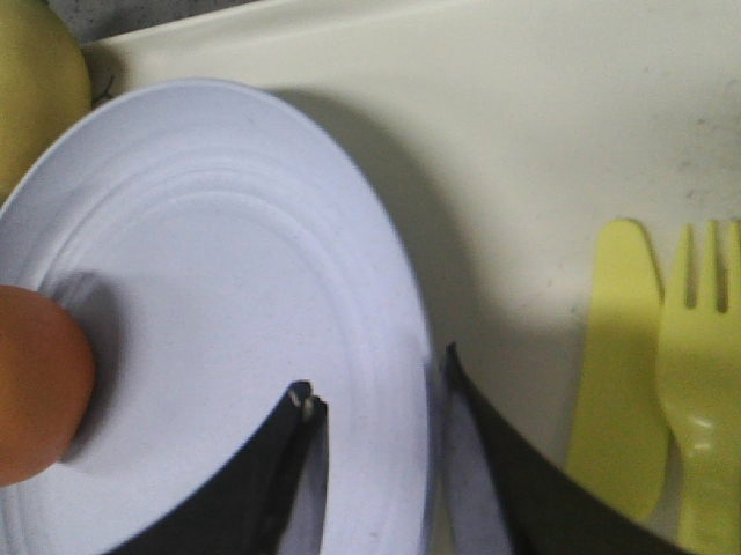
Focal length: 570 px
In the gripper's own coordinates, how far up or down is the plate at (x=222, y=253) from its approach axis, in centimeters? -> up 0.3 centimetres
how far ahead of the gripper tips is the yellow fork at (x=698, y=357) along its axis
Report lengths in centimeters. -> about 1.8 centimetres
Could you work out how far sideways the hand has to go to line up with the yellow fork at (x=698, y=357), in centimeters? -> right 7.2 centimetres
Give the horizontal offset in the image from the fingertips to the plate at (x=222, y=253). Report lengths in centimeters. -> left 5.5 centimetres
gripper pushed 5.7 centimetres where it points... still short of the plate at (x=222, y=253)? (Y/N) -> Y
